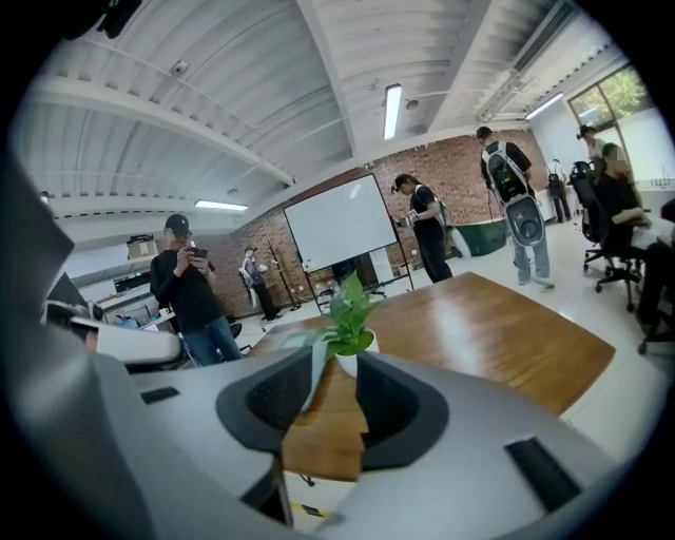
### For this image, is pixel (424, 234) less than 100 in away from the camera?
Yes.

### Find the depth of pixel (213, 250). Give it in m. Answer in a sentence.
Looking through the camera, pixel (213, 250) is about 4.381 m away.

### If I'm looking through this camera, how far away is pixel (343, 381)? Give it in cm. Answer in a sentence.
Pixel (343, 381) is at a depth of 33.6 cm.

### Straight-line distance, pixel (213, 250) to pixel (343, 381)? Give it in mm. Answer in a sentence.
Taking depth into account, pixel (213, 250) and pixel (343, 381) are 5763 mm apart.

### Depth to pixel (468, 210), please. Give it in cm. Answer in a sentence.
Pixel (468, 210) is at a depth of 286.2 cm.

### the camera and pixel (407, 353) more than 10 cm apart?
Yes.

